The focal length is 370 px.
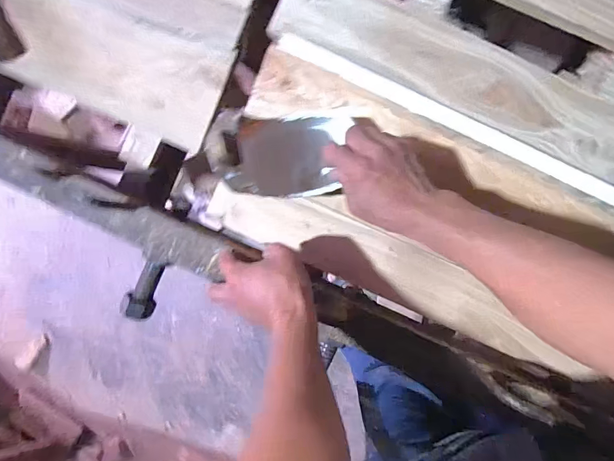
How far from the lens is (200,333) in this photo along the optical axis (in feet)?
4.51

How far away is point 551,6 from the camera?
0.50 m

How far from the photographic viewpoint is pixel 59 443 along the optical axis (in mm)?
1503

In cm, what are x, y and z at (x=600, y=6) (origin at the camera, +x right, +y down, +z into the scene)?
(41.2, -31.4, 49.5)

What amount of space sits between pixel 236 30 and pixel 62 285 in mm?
1324

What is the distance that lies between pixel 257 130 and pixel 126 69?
0.815ft

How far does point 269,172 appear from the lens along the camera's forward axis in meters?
0.49

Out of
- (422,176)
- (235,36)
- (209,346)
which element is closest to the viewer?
(422,176)

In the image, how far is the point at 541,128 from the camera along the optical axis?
50.6 centimetres

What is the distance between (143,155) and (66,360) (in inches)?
49.09

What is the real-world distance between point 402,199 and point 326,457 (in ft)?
0.74

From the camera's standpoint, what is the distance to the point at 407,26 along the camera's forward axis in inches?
19.95

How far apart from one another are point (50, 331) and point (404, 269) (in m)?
1.46

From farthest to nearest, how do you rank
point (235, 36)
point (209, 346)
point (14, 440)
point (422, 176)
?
point (14, 440) → point (209, 346) → point (235, 36) → point (422, 176)

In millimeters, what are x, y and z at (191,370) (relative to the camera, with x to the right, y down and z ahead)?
(-415, 507, 1368)

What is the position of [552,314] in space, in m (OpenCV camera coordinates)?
(0.200, 0.068, 0.296)

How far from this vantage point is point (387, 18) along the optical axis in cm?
51.2

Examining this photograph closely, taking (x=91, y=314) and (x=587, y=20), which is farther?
(x=91, y=314)

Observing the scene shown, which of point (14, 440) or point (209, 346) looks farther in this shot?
point (14, 440)

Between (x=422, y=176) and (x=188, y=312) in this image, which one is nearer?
(x=422, y=176)

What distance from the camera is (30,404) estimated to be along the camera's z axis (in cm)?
143.7

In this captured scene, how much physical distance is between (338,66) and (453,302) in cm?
36.6

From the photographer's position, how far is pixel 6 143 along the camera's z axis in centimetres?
52.8
